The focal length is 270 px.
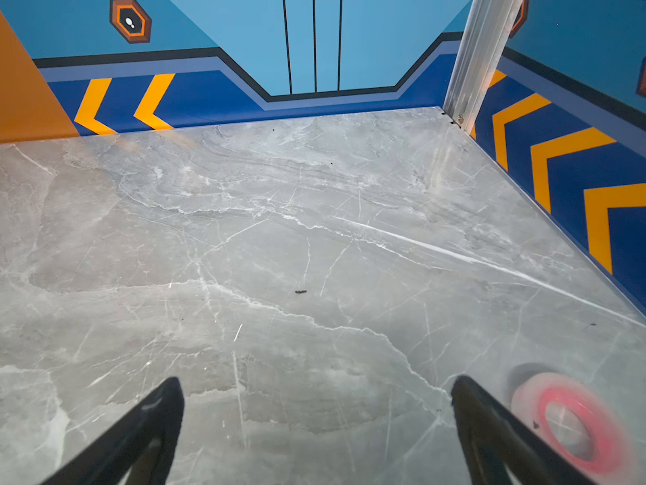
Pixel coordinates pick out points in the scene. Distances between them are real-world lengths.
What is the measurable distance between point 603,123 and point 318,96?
32.8 centimetres

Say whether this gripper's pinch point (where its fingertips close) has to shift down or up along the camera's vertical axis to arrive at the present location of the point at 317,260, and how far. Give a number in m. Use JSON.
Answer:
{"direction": "up", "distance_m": 0.036}

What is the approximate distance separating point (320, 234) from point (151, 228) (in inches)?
6.29

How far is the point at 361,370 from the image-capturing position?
171mm

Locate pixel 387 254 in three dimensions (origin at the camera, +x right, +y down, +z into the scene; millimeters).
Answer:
(54, 9, 229)

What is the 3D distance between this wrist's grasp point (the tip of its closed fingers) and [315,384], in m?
0.08

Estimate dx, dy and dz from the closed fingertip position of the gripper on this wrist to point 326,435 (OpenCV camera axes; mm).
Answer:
(2, 49, 54)

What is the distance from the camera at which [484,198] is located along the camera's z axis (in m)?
0.27

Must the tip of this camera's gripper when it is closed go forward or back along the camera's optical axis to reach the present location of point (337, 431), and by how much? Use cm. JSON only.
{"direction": "forward", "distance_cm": 5.5}

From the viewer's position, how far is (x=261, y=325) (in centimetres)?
19.0

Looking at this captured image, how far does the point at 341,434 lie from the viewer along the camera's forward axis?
0.15 metres

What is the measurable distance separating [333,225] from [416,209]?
0.271ft

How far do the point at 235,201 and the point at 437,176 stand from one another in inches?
8.49

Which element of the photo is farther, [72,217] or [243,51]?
[243,51]

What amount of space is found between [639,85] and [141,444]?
1.279ft

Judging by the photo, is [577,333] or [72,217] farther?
[72,217]

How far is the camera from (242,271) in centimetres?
22.0

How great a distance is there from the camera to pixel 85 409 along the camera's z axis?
0.16 metres

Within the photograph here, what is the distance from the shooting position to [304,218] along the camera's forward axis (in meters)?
0.26

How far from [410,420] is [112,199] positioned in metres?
0.33

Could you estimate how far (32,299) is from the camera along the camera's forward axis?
0.677ft

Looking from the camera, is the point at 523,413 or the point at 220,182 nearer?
the point at 523,413

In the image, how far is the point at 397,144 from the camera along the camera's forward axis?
33.9 cm

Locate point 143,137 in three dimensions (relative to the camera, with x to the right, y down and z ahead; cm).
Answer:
(-24.4, -13.2, 36.3)

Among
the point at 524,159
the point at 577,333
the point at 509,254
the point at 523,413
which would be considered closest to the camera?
the point at 523,413

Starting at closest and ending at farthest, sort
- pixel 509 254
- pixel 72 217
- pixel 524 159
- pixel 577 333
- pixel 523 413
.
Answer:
pixel 523 413 → pixel 577 333 → pixel 509 254 → pixel 72 217 → pixel 524 159

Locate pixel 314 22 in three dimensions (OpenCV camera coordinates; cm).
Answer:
(-1.1, -26.5, 34.7)
